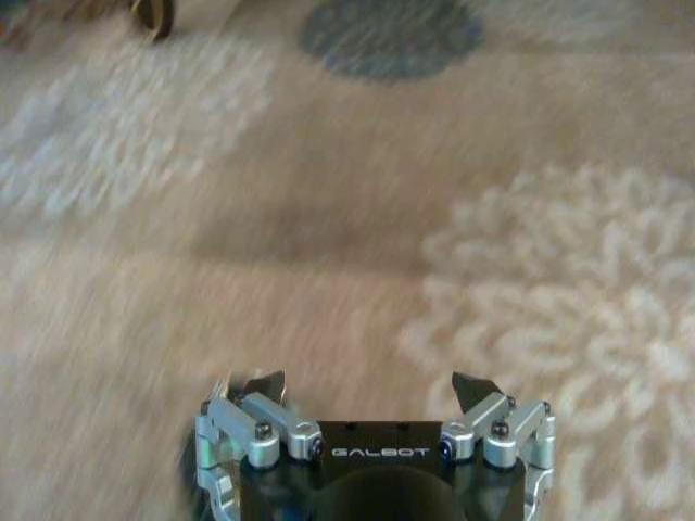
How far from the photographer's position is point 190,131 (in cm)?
53.6

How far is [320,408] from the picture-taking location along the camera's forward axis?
29.6 cm

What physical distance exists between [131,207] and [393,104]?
0.38 metres

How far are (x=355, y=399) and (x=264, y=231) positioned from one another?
0.632 feet

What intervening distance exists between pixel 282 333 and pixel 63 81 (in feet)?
2.12

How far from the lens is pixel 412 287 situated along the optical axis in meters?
0.35

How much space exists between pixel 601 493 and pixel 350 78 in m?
0.53

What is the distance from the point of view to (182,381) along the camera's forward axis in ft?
1.04

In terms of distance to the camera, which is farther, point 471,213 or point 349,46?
point 349,46

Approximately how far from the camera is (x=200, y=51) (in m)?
0.68

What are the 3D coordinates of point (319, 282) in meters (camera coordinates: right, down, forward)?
(-0.031, 0.013, 0.366)

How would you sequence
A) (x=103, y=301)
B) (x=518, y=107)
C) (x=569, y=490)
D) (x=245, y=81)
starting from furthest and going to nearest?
(x=245, y=81)
(x=518, y=107)
(x=103, y=301)
(x=569, y=490)

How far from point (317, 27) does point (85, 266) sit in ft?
1.73

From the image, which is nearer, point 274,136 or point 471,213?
point 471,213

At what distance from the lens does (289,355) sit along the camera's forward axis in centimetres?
32.4

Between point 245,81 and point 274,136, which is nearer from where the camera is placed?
point 274,136

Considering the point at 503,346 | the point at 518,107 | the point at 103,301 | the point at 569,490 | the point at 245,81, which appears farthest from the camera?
the point at 245,81

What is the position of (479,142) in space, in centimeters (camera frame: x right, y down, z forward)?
(17.4, -12.4, 47.1)

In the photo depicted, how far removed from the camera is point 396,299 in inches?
13.74

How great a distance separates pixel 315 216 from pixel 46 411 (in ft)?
0.95

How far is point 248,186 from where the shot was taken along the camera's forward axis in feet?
1.50

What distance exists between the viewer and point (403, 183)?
1.436 feet

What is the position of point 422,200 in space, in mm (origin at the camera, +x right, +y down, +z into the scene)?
(87, -59, 421)
